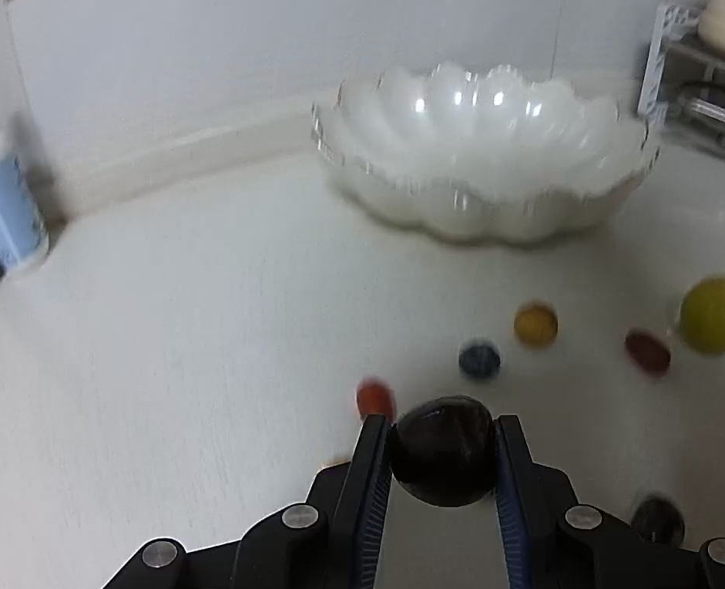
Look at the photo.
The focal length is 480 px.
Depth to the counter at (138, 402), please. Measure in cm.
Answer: 25.9 cm
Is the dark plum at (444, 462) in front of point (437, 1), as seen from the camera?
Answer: yes
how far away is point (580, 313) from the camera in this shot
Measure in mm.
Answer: 278 mm
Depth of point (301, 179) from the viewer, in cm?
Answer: 43.9 cm
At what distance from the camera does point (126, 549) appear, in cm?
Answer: 19.0 cm
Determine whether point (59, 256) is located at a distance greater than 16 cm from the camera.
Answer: yes
